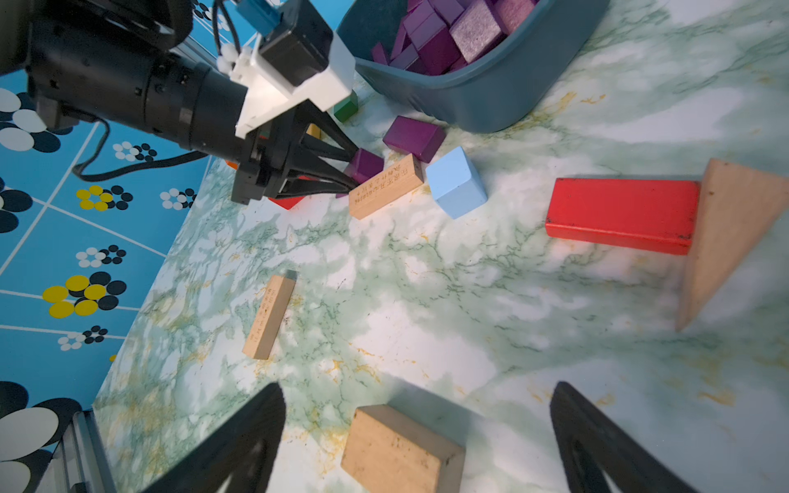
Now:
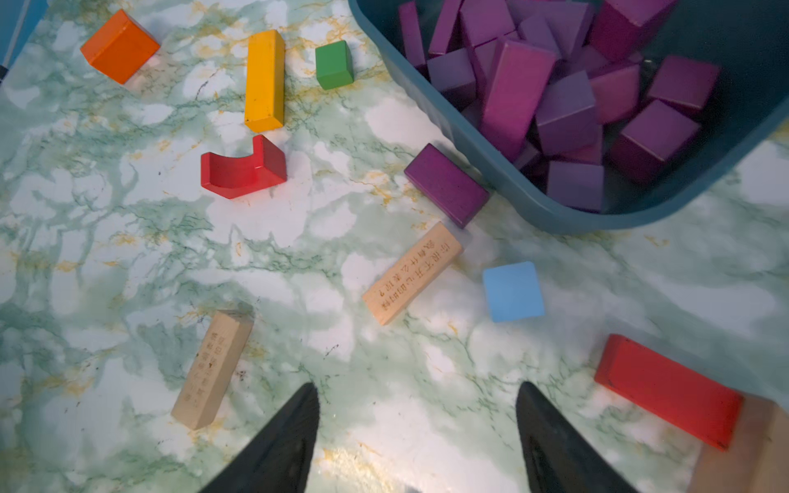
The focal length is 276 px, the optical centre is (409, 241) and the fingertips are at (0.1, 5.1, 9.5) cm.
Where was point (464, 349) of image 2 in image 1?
[434, 250]
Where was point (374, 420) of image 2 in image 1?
[368, 328]
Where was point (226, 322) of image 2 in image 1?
[276, 279]
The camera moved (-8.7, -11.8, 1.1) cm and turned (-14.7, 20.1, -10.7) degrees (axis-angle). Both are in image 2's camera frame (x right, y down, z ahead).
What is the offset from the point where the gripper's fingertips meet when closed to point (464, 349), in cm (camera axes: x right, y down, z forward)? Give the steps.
Same point in image 1: (434, 250)
Lens distortion: small
Without the rotation = (434, 250) rotated by (14.7, -20.1, 10.7) degrees = (340, 172)
Shift in y = 172 - 349 = -177 px
Pixels from centre = 172 - 241 = -69 px
Depth = (focal length * move down - pixels from centre * move ahead) / shift = (276 * (-11.8) - (-69) * 1.1) / (-177) = (-3256.8 - (-75.9)) / (-177) = -3180.9 / (-177) = 18.0 cm
Right of the camera ≈ 3.6 cm
Down from the camera ≈ 6.6 cm
From the fingertips = (right, down, depth) - fingertips = (3.6, 6.6, 18.0) - (0.1, 5.1, 9.5) = (3.5, 1.5, 8.5) cm
If I closed now, would that point be between the fingertips? no
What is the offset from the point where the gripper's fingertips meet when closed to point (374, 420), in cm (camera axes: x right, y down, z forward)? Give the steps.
Same point in image 1: (368, 328)
Lens distortion: small
Without the rotation = (368, 328) rotated by (14.7, -20.1, 10.7) degrees = (253, 241)
Shift in y = 241 - 420 = -179 px
Pixels from centre = 241 - 241 = 0 px
Depth = (focal length * move down - pixels from centre * move ahead) / shift = (276 * (-11.8) - 0 * 1.1) / (-179) = (-3256.8 - 0) / (-179) = -3256.8 / (-179) = 18.2 cm
Right of the camera ≈ -2.3 cm
Down from the camera ≈ 11.1 cm
From the fingertips = (right, down, depth) - fingertips = (-2.3, 11.1, 18.2) - (0.1, 5.1, 9.5) = (-2.4, 6.0, 8.7) cm
If I closed now, would that point be between the fingertips? no
